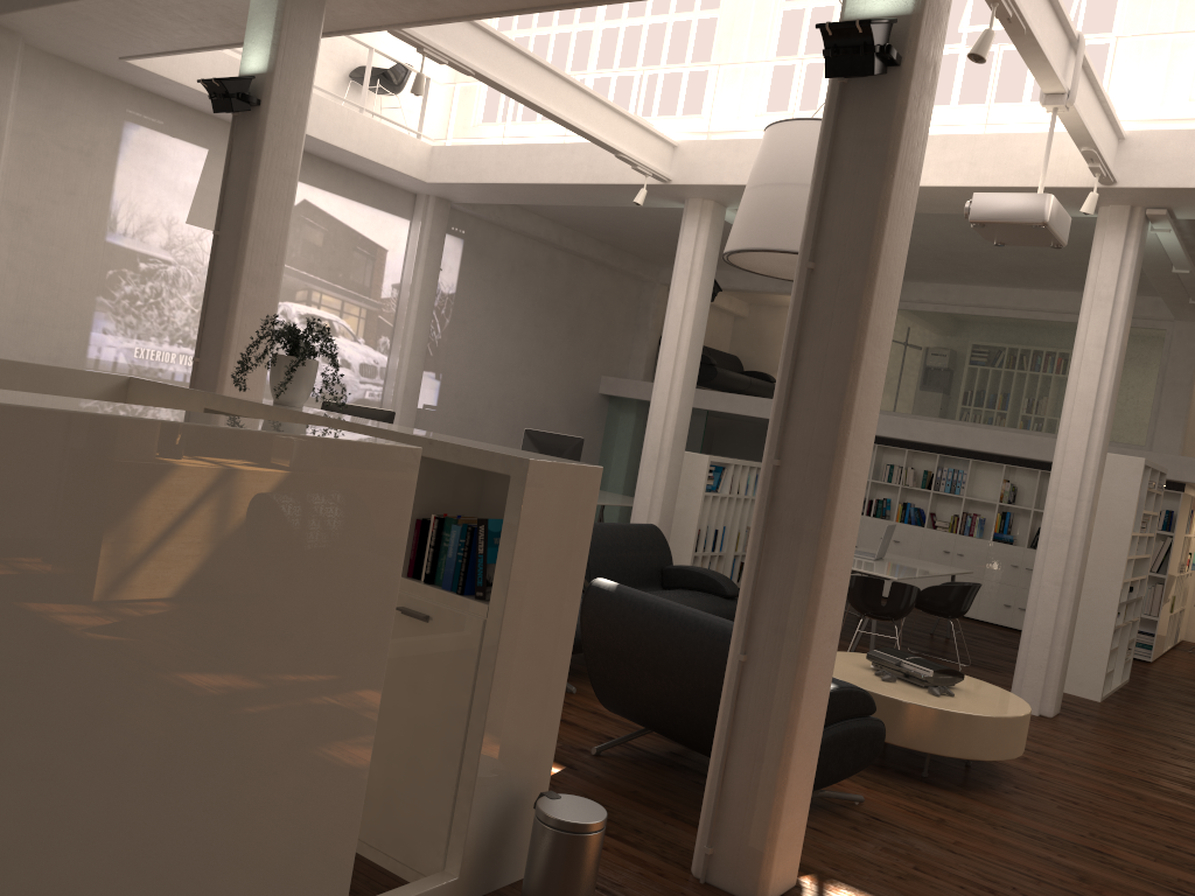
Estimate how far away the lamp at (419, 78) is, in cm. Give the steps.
Edges: (425, 56), (415, 96)
Actual size ≈ 35.1 cm
Size in pixels = √((425 - 415)² + (96 - 56)²) = 41 px
Focal length ≈ 1030 px
Depth = focal length · actual size / size in pixels = 1030 · 35.1 / 41 = 881.8 cm
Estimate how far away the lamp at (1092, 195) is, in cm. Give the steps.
Edges: (1095, 175), (1090, 215)
Actual size ≈ 35.5 cm
Size in pixels = √((1095 - 1090)² + (215 - 175)²) = 40 px
Depth = focal length · actual size / size in pixels = 1030 · 35.5 / 40 = 914.1 cm
